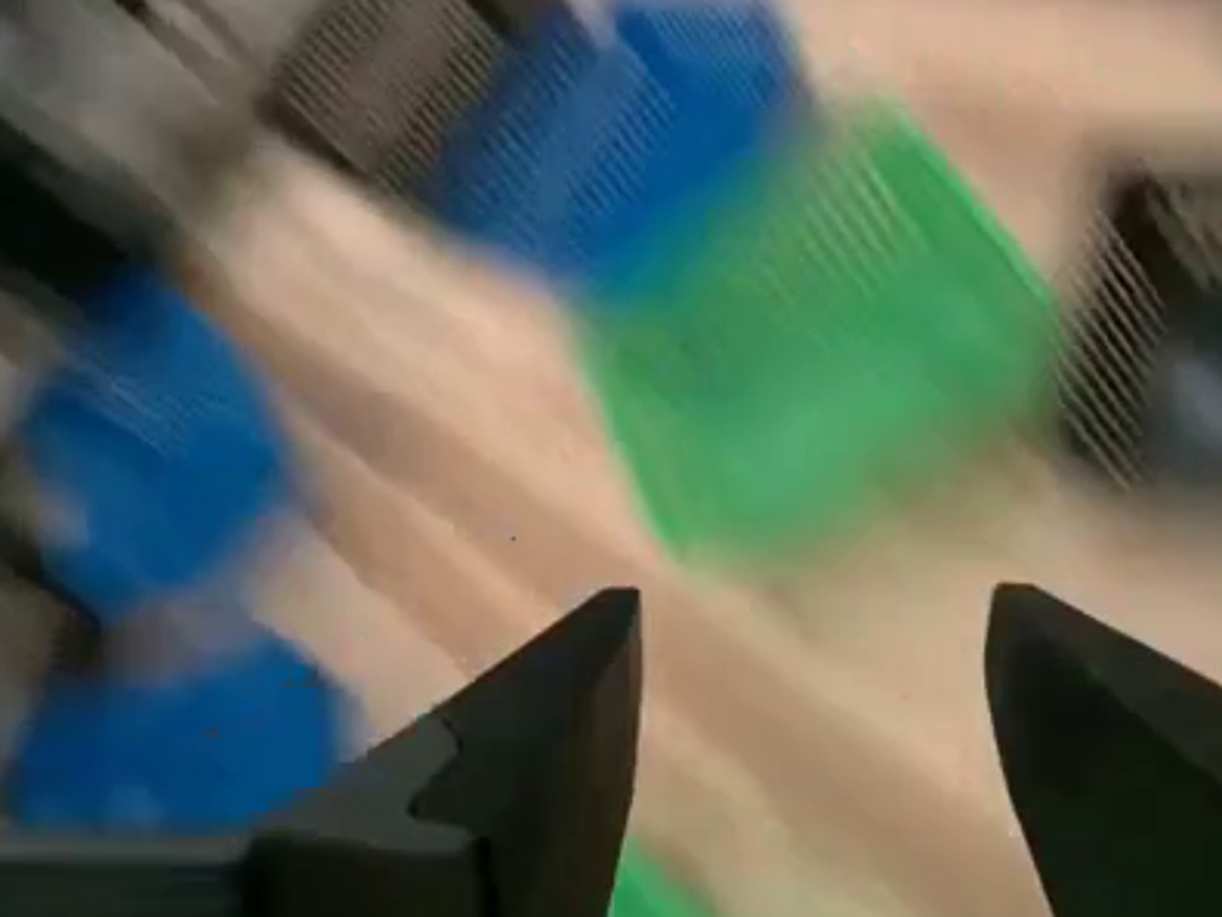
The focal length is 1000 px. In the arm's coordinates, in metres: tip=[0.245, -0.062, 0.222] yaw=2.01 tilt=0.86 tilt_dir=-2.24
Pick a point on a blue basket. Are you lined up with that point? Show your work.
Blue basket: pixel (627, 115)
Spot straight below the gripper: (1114, 786)
Gap right in the picture: about -0.161 m
Gap up in the picture: about 0.290 m
Picture right, in the arm's axes = (cos(yaw), sin(yaw)) = (cos(2.01), sin(2.01)) = (-0.425, 0.905)
Picture up, in the arm's axes = (-sin(yaw), cos(yaw)) = (-0.905, -0.425)
Move = gap right * picture right + gap up * picture up = -0.161 * (-0.425, 0.905) + 0.290 * (-0.905, -0.425) = (-0.194, -0.269) m
New position = tip + move = (0.245, -0.062) + (-0.194, -0.269) = (0.051, -0.331) m
Length of the move = sqrt((-0.194)^2 + (-0.269)^2) = 0.332 m
Lined up (within 0.02 m)? 0.332 >= 0.02, so no
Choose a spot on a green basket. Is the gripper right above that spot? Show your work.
Green basket: pixel (840, 347)
Spot straight below the gripper: (1114, 786)
Gap right in the picture: about -0.072 m
Gap up in the picture: about 0.157 m
Picture right, in the arm's axes = (cos(yaw), sin(yaw)) = (cos(2.01), sin(2.01)) = (-0.425, 0.905)
Picture up, in the arm's axes = (-sin(yaw), cos(yaw)) = (-0.905, -0.425)
Move = gap right * picture right + gap up * picture up = -0.072 * (-0.425, 0.905) + 0.157 * (-0.905, -0.425) = (-0.111, -0.132) m
New position = tip + move = (0.245, -0.062) + (-0.111, -0.132) = (0.134, -0.194) m
Length of the move = sqrt((-0.111)^2 + (-0.132)^2) = 0.172 m
Lined up (within 0.02 m)? 0.172 >= 0.02, so no
